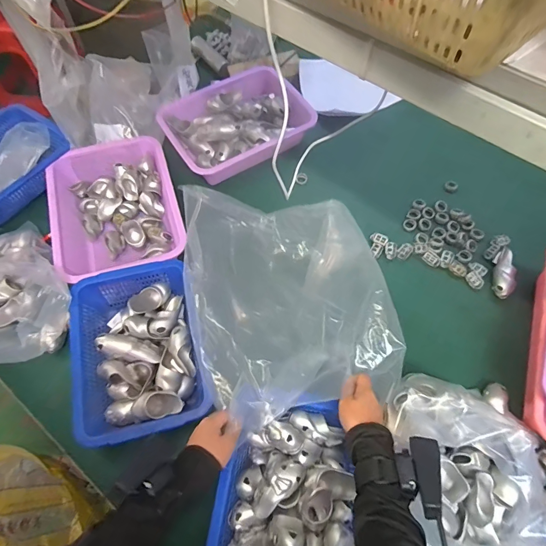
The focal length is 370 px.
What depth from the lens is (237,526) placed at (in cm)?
45.8

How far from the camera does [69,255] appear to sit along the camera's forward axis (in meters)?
0.646

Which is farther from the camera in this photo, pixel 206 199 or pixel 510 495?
pixel 206 199

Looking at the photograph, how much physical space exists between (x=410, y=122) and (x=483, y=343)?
0.574m

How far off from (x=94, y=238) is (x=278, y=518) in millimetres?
586

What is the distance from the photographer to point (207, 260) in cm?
62.7

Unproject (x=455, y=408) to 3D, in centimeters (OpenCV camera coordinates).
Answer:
(22.0, 16.3, 44.0)

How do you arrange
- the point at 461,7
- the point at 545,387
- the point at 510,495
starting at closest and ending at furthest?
the point at 461,7 < the point at 510,495 < the point at 545,387

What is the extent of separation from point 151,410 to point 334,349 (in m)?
0.290

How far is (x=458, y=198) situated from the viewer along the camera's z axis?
0.946 m

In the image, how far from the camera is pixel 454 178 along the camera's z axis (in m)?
0.947

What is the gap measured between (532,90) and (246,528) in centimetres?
53.7

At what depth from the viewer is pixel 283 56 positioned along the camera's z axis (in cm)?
94.6

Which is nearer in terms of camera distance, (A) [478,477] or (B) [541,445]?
(A) [478,477]

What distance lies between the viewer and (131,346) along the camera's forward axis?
0.567m

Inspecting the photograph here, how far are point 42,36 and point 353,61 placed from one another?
642mm

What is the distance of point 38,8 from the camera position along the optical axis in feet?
1.437

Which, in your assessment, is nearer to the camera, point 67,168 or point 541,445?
point 541,445

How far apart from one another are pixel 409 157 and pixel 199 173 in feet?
1.822

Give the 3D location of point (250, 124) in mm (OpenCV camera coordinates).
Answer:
(-52, -336, 828)

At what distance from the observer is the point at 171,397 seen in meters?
0.524

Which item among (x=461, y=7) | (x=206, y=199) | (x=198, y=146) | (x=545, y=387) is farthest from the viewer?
(x=198, y=146)

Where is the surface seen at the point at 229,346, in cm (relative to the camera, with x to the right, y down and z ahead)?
(-6.3, 10.7, 53.1)
